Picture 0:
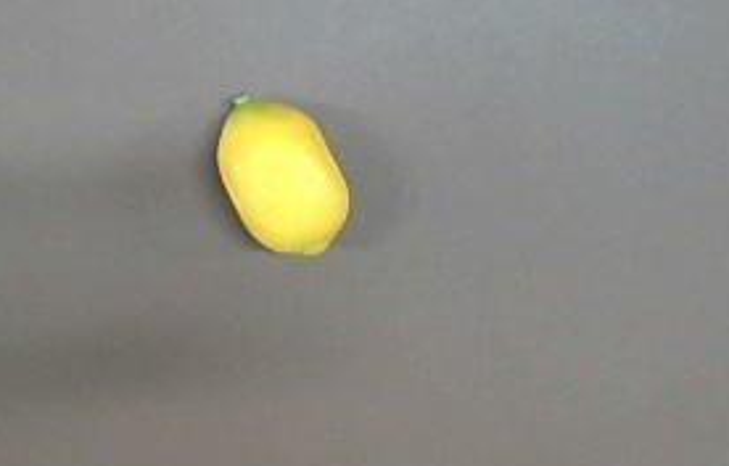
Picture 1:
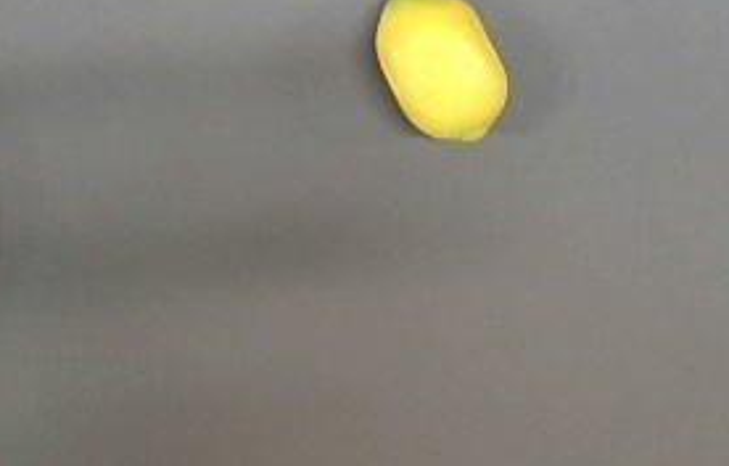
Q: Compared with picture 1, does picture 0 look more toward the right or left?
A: right
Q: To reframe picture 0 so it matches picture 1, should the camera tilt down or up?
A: down
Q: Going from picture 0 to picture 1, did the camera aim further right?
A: no
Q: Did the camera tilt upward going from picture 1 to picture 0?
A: yes
